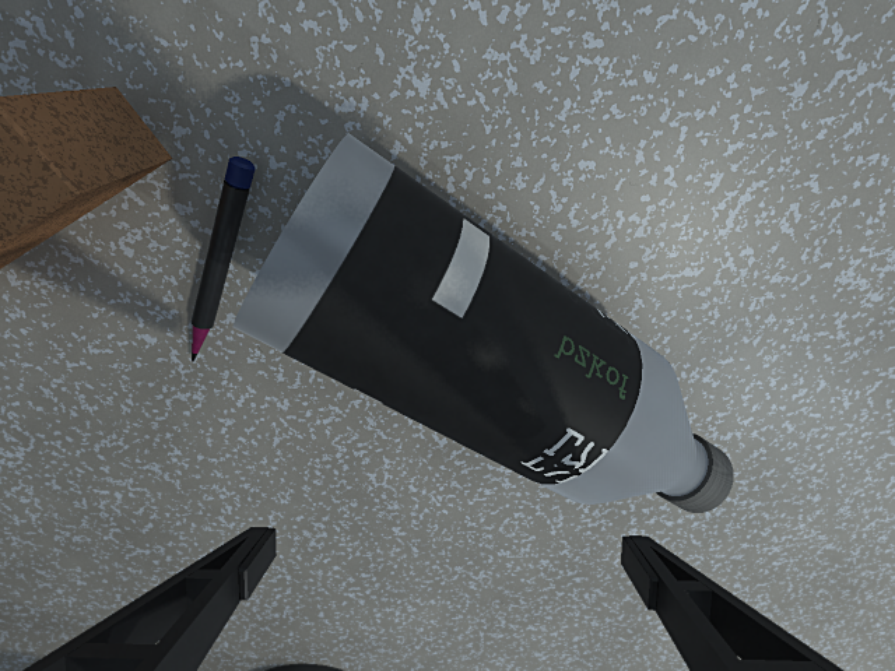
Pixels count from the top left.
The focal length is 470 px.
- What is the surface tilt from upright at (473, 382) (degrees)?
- 84°.
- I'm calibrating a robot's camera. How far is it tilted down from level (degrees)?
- 59°.
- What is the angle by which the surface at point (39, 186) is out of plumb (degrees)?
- 90°.
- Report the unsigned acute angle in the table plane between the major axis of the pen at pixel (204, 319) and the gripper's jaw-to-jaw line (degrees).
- 65°.
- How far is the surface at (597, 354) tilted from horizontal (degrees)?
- 53°.
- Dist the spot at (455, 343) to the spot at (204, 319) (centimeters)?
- 11.1 centimetres.
